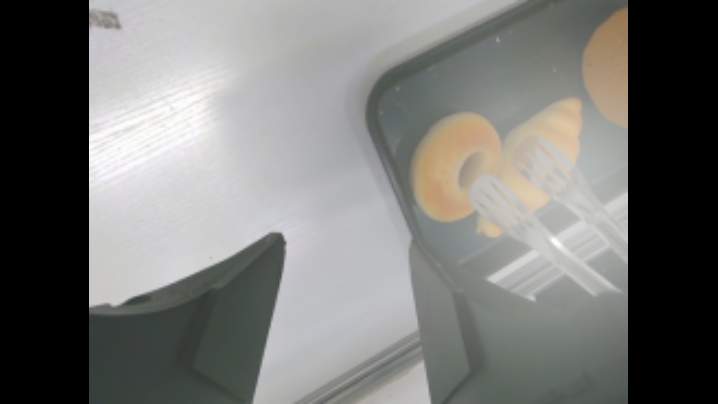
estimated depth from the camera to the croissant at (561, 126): 30.5 centimeters
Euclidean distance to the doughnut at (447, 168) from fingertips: 15.6 centimeters
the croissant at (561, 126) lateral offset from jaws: Right by 19.3 centimeters
